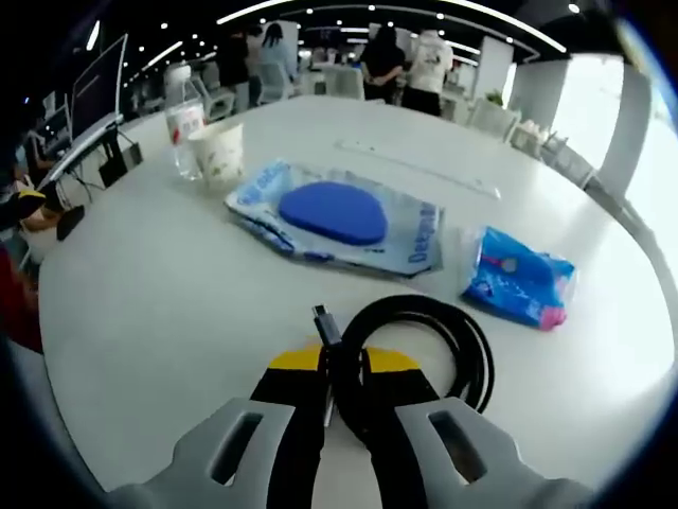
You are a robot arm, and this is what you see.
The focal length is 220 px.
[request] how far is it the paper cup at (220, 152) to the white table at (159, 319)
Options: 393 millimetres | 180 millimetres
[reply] 180 millimetres
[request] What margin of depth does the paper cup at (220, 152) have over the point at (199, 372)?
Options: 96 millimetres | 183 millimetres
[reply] 96 millimetres
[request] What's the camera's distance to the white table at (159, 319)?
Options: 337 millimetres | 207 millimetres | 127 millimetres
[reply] 127 millimetres
